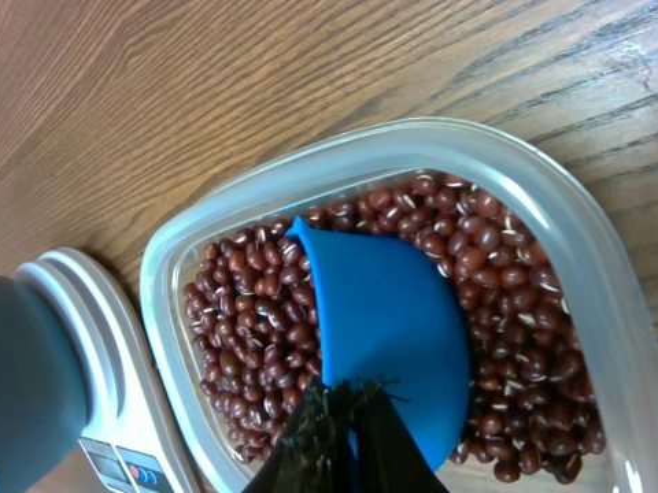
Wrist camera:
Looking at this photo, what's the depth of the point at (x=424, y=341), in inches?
4.2
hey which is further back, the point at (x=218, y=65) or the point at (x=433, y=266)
point at (x=218, y=65)
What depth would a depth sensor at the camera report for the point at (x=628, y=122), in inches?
4.8
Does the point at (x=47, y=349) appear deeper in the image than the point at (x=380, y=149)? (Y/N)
Y.
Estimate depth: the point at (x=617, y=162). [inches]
4.9
